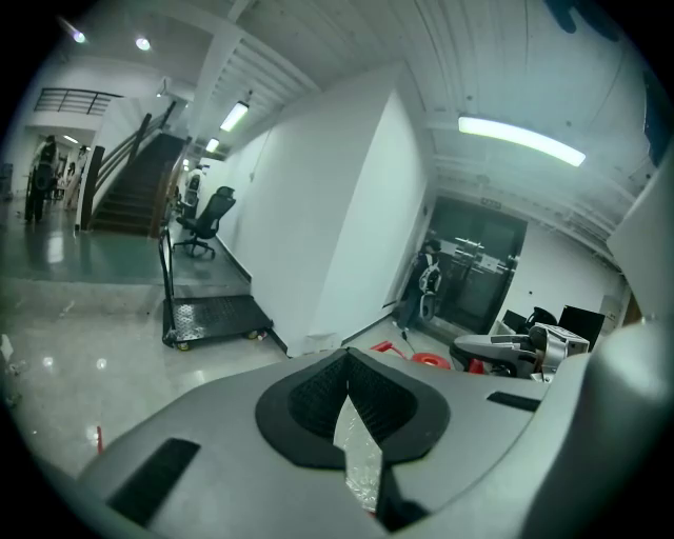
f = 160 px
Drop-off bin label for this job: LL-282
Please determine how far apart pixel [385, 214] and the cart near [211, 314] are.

I'd say 1.89 meters.

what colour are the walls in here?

The walls are white.

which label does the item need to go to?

It goes to LL-282.

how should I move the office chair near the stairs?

Hold it by the backrest and roll it slowly on its casters, keeping it clear of the stairs.

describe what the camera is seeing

A fisheye view past a grey gripper of an indoor space with a staircase, an office chair, a flat platform cart, white walls and a person with a backpack near a dark door.

